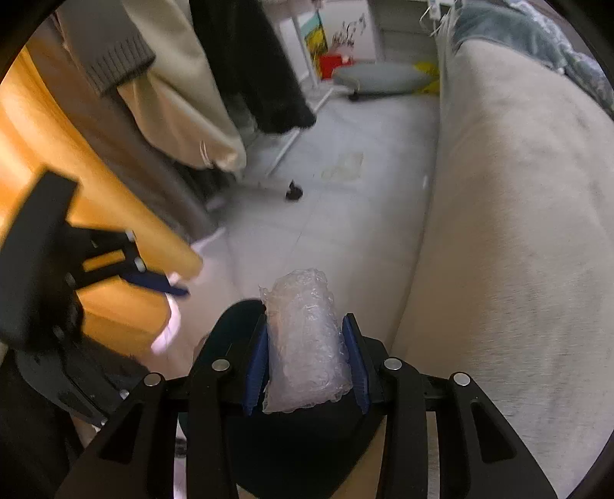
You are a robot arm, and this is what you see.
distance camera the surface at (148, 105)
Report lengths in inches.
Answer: Its depth is about 11in.
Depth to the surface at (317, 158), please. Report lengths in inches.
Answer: Close to 31in.
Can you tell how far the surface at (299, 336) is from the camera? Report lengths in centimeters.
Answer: 9cm or so.
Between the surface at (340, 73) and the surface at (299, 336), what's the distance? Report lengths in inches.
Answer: Somewhere around 47in.
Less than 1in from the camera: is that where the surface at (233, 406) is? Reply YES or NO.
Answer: NO
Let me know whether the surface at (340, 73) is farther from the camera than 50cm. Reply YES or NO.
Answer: YES
